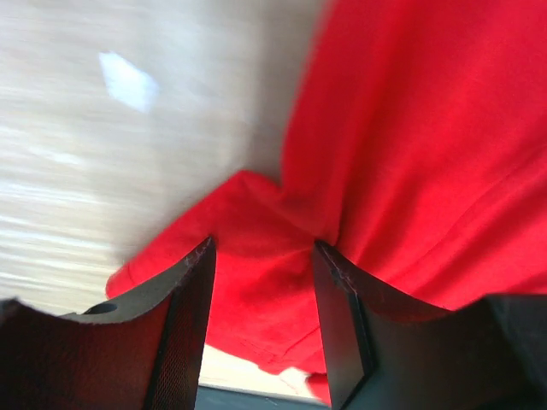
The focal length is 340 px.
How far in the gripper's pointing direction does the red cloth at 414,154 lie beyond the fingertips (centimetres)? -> About 0.9 centimetres along the axis.
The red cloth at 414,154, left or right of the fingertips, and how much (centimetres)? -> About 5.4 centimetres to the right.
